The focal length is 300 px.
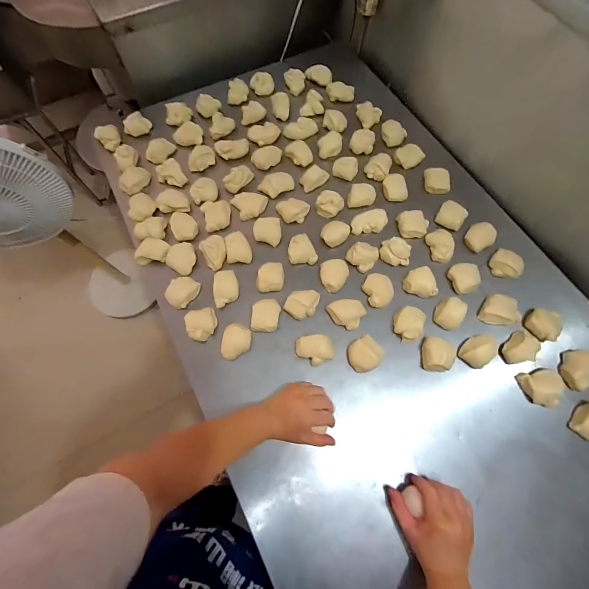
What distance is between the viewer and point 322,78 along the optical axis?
2.813 feet

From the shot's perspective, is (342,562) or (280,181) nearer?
(342,562)

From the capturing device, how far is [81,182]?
166.6cm

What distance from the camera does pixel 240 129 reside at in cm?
84.4

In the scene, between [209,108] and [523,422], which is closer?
[523,422]

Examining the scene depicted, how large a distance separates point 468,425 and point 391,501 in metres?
0.199

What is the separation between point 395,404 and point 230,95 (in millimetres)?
893

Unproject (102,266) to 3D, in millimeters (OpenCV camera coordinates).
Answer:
(-913, -135, 1420)

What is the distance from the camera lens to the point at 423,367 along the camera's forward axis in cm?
56.6

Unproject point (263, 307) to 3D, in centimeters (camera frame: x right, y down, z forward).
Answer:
(-6.0, 2.6, 58.4)

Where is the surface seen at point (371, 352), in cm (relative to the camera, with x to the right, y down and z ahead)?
(14.1, 10.8, 55.0)

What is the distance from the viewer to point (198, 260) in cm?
64.9

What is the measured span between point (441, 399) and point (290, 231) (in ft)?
1.511

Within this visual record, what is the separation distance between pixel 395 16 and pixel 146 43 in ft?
2.196

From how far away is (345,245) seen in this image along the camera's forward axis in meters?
0.684

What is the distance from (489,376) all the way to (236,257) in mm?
553

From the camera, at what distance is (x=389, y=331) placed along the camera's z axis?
596 mm

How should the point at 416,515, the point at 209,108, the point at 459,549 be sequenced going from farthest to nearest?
the point at 209,108
the point at 416,515
the point at 459,549

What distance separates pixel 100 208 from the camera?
1803mm

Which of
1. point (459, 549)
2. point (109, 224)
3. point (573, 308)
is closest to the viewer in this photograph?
point (459, 549)

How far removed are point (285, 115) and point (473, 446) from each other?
0.892 meters

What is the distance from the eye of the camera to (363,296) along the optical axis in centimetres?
63.2
